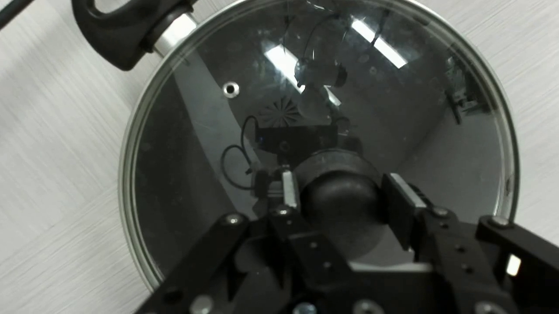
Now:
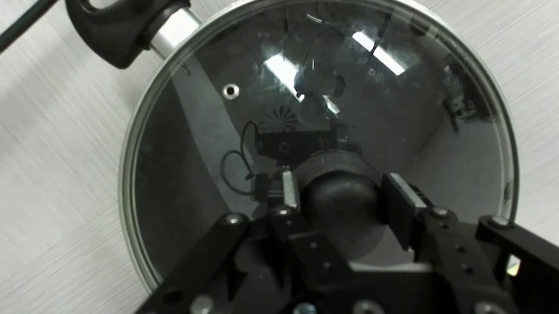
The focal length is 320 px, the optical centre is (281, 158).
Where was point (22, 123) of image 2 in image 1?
[23, 102]
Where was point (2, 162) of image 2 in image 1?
[3, 141]
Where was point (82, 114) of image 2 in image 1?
[82, 94]
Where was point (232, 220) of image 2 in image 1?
on the gripper
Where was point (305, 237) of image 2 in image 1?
on the gripper
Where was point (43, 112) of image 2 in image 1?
[42, 91]
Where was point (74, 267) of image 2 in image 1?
[74, 246]
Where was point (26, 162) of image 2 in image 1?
[27, 141]
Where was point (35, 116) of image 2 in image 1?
[35, 95]
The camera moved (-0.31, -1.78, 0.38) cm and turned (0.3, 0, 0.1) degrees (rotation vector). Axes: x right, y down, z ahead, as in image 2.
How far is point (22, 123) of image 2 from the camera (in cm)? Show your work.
Same point in image 1: (23, 102)
Lens distortion: small
Without the rotation = (23, 102) rotated by (-0.3, 0, -0.1) degrees = (23, 104)
Shift in y = 104 - 123 = -19 px
Pixels from centre = 104 - 158 = -54 px
Depth = (focal length × move down - pixels from centre × move ahead) / shift = (320 × (-1.78) - (-54) × 0.38) / (-19) = (-569.6 - (-20.52)) / (-19) = -549.08 / (-19) = 28.9 cm
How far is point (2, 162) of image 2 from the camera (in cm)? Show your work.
Same point in image 1: (3, 141)
Lens distortion: small
Without the rotation = (3, 141) rotated by (-0.3, 0, -0.1) degrees = (3, 143)
Shift in y = 143 - 162 = -19 px
Pixels from centre = 143 - 158 = -15 px
Depth = (focal length × move down - pixels from centre × move ahead) / shift = (320 × (-1.78) - (-15) × 0.38) / (-19) = (-569.6 - (-5.7)) / (-19) = -563.9 / (-19) = 29.7 cm
